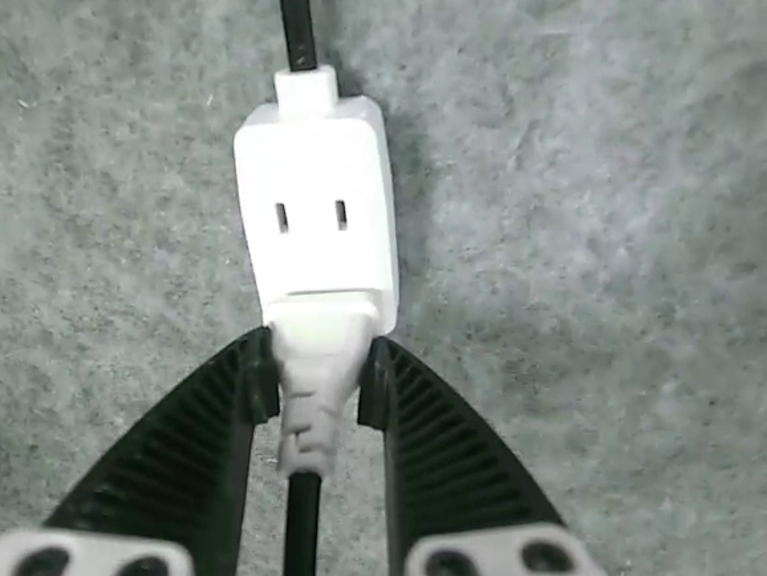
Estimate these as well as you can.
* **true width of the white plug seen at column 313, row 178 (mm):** 28
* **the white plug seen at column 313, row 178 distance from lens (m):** 0.109
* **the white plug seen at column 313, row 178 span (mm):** 63
